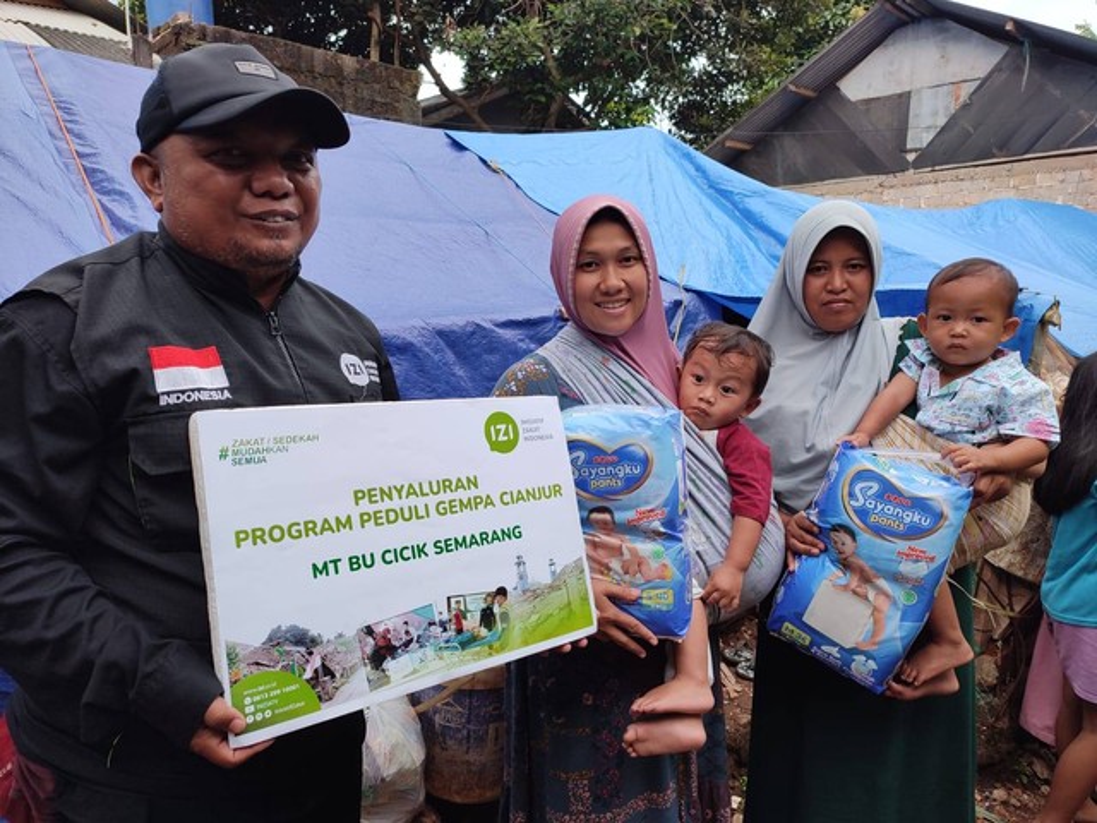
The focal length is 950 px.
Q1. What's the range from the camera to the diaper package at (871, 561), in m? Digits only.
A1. 1.53

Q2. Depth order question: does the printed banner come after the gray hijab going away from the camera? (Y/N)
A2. N

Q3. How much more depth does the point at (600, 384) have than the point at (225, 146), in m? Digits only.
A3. 0.34

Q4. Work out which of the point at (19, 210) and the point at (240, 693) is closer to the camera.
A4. point at (240, 693)

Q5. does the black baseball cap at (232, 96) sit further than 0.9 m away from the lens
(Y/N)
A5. Y

